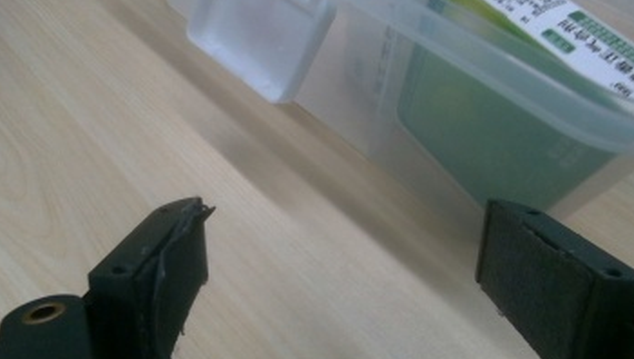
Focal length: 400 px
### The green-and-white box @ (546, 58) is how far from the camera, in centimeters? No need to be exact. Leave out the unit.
13

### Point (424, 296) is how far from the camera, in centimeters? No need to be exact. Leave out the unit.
19

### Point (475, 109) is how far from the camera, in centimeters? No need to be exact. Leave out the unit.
16

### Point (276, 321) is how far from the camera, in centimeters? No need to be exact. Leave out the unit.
18

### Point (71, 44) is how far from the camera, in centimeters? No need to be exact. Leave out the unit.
27

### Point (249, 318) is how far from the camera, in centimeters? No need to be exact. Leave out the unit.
18

